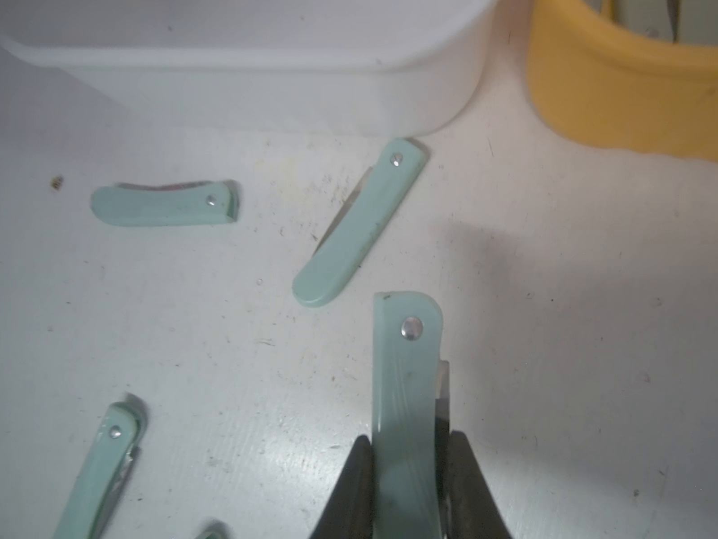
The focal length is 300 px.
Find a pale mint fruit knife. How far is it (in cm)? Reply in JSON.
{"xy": [374, 199], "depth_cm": 16.3}
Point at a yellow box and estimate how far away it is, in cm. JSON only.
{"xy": [619, 88], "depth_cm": 10.9}
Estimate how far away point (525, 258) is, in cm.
14.9
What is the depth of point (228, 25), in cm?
19.9
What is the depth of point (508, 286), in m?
0.148
